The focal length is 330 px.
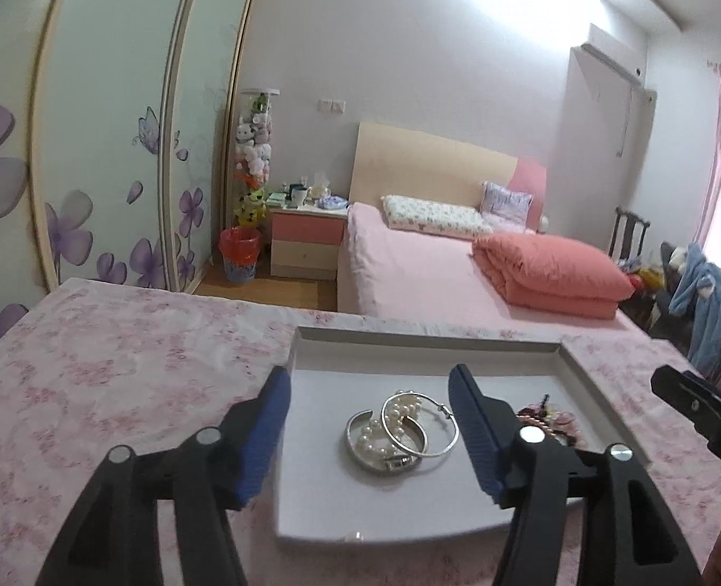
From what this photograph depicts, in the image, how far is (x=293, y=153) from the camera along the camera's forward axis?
2009mm

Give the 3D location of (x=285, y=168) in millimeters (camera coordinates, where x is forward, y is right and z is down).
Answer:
(2050, -510, -837)

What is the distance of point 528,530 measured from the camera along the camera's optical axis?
4.4 centimetres

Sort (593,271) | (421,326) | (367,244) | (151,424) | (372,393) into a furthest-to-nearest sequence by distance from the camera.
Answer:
(367,244) → (593,271) → (421,326) → (372,393) → (151,424)

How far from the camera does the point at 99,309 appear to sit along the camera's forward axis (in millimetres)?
321

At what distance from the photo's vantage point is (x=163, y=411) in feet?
0.740

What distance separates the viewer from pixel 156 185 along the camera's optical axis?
1.173 m

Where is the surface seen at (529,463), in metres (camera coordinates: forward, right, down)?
(0.064, 0.042, 0.042)

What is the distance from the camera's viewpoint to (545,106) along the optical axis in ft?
6.256

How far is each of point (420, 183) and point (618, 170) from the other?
202.9cm

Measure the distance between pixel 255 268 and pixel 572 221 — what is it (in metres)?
2.605

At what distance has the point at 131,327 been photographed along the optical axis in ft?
1.009

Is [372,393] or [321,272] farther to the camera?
[321,272]

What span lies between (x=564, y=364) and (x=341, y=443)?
28.9 centimetres

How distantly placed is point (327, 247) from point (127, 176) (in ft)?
4.100

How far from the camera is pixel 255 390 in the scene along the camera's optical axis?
0.272m

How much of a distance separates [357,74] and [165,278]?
1699mm

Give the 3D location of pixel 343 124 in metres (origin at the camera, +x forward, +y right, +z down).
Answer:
(1.948, -0.117, -1.118)

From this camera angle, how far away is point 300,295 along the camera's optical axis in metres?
1.887

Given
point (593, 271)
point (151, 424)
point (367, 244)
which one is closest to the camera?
point (151, 424)

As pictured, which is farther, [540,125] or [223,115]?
[540,125]

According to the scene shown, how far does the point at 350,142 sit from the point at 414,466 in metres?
2.119

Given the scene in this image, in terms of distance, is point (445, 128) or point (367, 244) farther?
point (445, 128)
